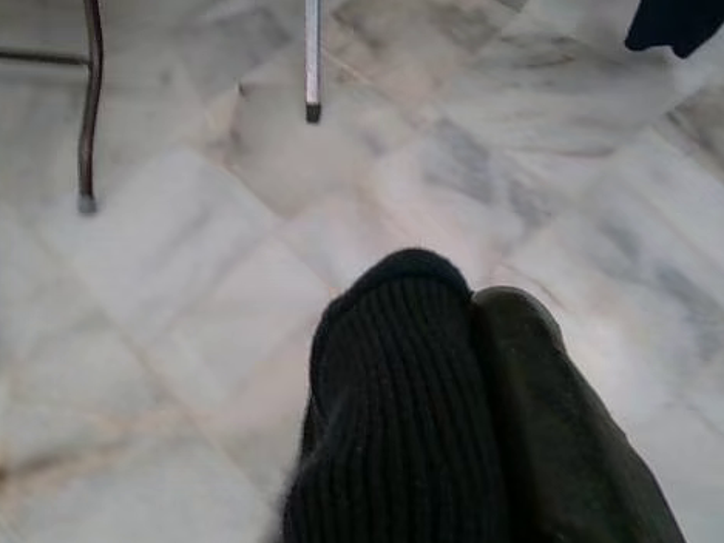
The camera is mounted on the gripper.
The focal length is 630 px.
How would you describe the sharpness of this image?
Somewhat soft and blurry.

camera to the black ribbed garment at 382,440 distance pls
2.5 in

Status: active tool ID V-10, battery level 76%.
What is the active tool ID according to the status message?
The active tool ID is V-10.

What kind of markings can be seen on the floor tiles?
The floor tiles have a marbled pattern with grey and brownish veining.

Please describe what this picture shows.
The picture shows a dark ribbed fabric item beside a smooth dark object in the foreground, above a pale stone-tiled floor with metal legs visible near the top.

